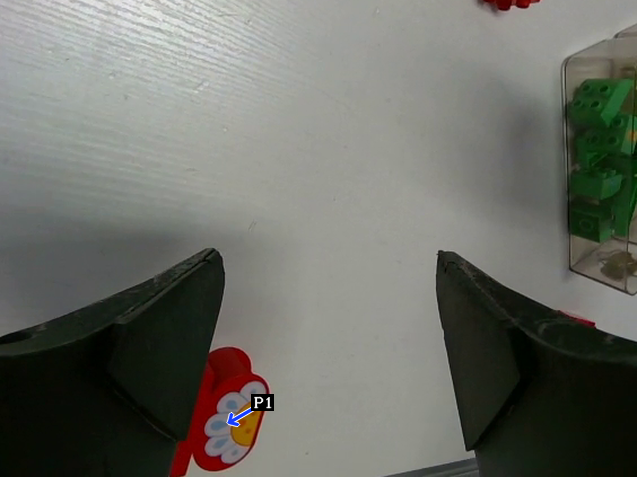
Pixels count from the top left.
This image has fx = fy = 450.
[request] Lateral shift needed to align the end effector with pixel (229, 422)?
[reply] 6.0 cm to the left
